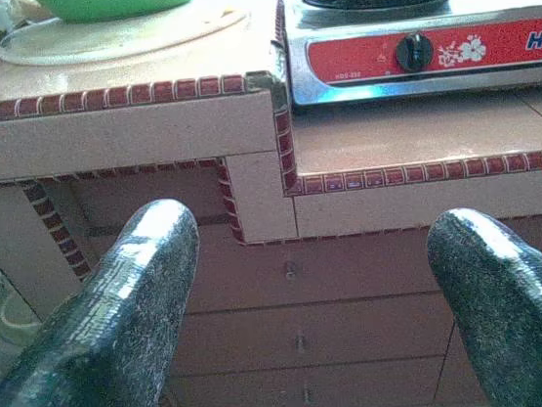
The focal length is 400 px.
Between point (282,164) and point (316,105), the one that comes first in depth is point (282,164).
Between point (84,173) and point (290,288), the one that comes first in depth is point (84,173).
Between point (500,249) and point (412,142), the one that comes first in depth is point (500,249).
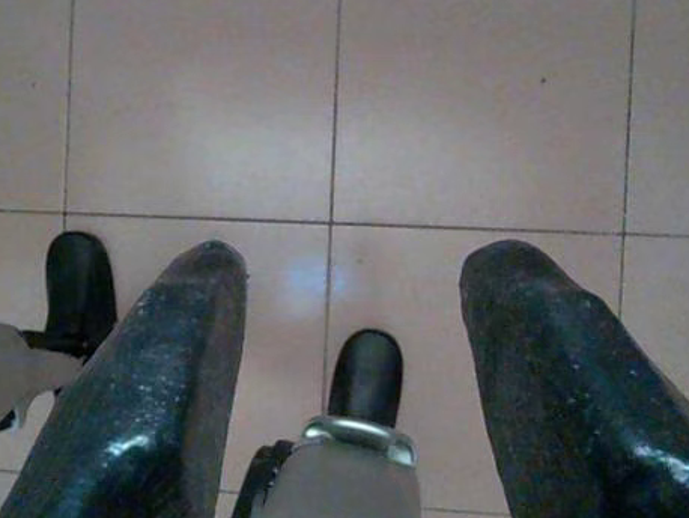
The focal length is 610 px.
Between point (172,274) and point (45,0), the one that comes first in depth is point (172,274).
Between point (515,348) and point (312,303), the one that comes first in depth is point (515,348).
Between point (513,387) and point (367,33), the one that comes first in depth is point (513,387).
